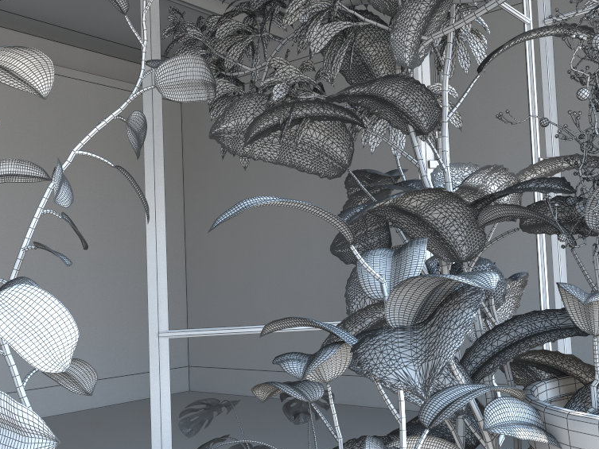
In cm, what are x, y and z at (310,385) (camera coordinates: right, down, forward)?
(2, 24, 104)

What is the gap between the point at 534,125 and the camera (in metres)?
2.65

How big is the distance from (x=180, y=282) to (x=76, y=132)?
2262 mm

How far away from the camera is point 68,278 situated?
7965 mm

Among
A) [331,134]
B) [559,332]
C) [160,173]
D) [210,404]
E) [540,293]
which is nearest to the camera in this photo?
[559,332]

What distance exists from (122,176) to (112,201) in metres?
0.35

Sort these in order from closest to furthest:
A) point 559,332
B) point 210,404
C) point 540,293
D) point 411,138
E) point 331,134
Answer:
point 559,332 < point 411,138 < point 331,134 < point 210,404 < point 540,293

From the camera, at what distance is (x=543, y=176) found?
155cm

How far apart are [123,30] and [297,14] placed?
7.54 meters

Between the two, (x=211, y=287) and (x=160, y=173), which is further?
(x=211, y=287)

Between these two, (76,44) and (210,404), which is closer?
(210,404)

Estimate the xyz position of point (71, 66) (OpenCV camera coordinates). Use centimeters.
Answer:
(-277, -192, 877)

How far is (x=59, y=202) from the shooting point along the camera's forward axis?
0.99m

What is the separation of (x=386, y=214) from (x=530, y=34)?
1.57ft

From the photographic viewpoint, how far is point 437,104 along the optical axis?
4.21ft

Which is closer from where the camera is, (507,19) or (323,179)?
(507,19)

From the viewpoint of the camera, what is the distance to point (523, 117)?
6.31 metres

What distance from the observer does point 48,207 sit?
7.87m

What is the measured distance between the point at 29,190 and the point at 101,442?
298 centimetres

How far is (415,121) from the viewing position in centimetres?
133

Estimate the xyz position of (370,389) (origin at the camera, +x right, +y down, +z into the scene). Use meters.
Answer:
(0.74, 1.71, 7.27)

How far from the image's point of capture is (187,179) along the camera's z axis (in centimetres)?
929

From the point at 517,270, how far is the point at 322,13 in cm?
539
